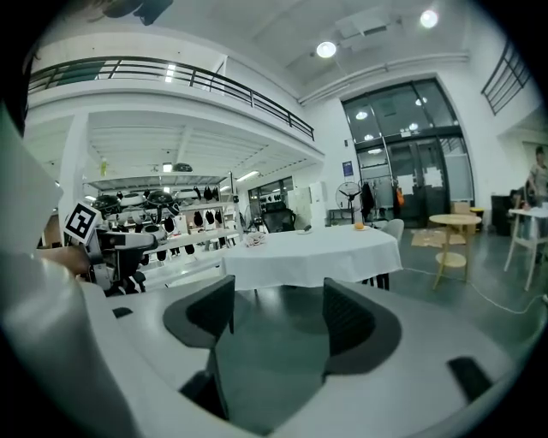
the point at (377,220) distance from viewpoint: 3.15 metres.
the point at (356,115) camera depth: 3.06 metres.
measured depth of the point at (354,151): 3.20 metres.
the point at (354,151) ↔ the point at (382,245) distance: 3.70 metres.
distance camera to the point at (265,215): 1.95 metres.
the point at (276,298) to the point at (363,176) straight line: 3.86 metres.
